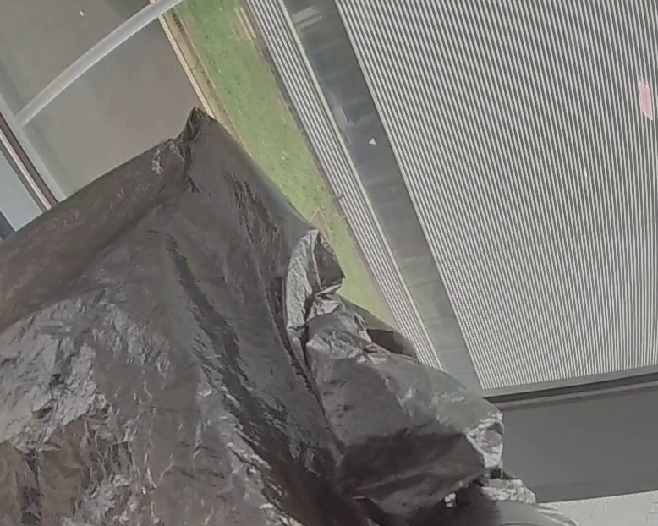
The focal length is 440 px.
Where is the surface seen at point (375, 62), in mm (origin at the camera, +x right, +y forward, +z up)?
(47, 487, 232)

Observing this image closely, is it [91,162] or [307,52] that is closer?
[307,52]

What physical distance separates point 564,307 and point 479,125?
1.219 ft

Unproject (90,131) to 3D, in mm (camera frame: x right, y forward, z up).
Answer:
(-321, 558, 177)

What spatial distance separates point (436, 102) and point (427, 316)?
0.363 m

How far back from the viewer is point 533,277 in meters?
0.658

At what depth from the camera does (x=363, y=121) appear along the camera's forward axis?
20.20 inches

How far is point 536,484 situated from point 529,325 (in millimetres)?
258

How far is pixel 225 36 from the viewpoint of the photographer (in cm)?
46.2

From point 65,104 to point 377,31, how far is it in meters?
0.408

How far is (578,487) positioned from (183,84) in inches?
27.95

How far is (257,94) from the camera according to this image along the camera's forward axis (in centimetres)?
48.6

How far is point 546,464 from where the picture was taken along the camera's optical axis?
20.29 inches

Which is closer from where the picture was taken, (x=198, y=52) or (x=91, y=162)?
(x=198, y=52)

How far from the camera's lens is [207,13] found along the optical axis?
1.527 feet

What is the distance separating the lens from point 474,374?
2.097 ft

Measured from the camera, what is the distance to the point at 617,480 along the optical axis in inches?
18.01

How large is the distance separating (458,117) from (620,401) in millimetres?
469

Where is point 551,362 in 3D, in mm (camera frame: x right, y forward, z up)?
(344, 613, -152)

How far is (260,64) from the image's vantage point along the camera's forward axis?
1.542 feet
